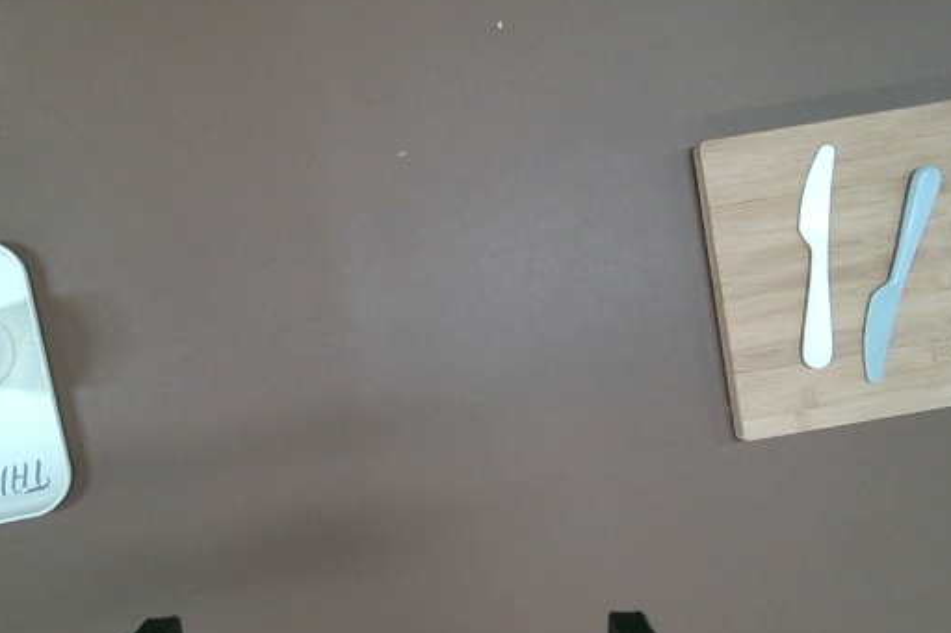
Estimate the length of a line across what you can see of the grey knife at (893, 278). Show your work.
Real size: about 17.0 cm
Opposite edges: (865, 373), (928, 165)
Size in pixels = sqrt((928 - 865)^2 + (373 - 165)^2) = 217 px
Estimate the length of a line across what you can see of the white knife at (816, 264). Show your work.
Real size: about 16.8 cm
Opposite edges: (816, 155), (816, 368)
Size in pixels = 368 - 155 = 213 px
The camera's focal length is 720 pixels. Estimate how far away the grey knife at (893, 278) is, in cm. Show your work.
Distance from the camera = focal length * real size / size in pixels = 720 * 17.0 / 217 = 56.4 cm
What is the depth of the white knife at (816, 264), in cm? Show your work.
Distance from the camera = focal length * real size / size in pixels = 720 * 16.8 / 213 = 56.8 cm
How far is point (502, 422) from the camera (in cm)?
57.7
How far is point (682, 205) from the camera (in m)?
0.571
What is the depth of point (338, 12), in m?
0.559
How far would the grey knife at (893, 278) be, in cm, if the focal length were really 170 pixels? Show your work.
Distance from the camera = focal length * real size / size in pixels = 170 * 17.0 / 217 = 13.3 cm
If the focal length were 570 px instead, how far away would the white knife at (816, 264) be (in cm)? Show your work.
Distance from the camera = focal length * real size / size in pixels = 570 * 16.8 / 213 = 45.0 cm
